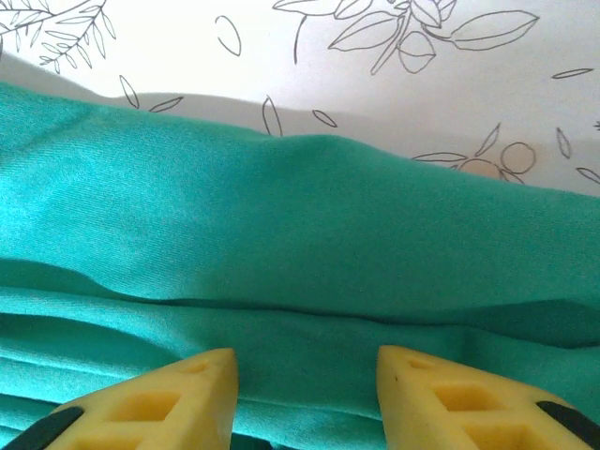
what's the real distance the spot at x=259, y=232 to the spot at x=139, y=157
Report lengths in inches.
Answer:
approx. 1.4 in
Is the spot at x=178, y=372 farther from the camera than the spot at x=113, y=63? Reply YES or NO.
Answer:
NO
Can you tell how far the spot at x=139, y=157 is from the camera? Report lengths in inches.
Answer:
approx. 3.5 in
